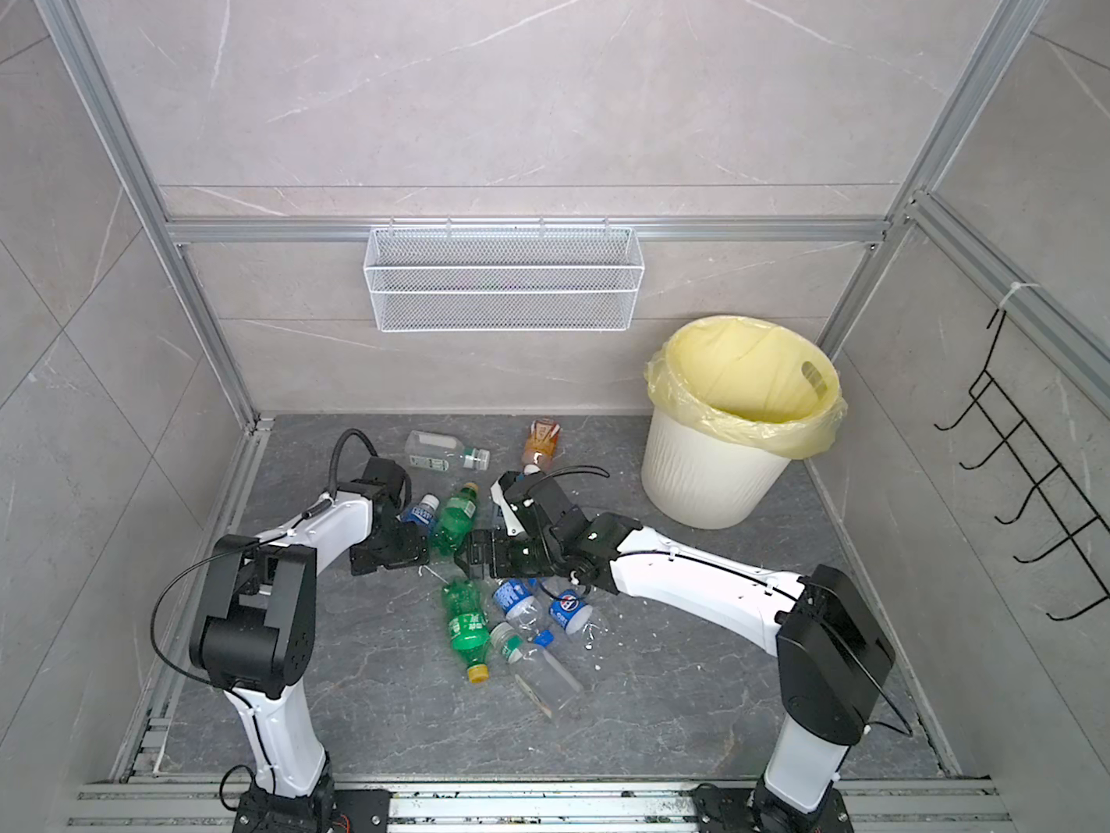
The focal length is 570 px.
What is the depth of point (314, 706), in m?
0.848
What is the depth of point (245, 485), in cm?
114.0
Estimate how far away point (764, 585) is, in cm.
50.8
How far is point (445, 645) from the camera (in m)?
0.902
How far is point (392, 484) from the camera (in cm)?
83.1
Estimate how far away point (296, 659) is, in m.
0.521
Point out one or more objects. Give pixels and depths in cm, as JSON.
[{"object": "amber tea bottle", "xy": [542, 435], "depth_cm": 112.2}]
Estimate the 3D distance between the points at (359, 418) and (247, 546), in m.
0.719
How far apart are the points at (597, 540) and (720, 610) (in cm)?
14.6
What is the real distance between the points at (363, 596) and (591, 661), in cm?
39.0
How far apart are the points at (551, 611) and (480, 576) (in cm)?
19.5
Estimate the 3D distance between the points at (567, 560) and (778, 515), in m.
0.632
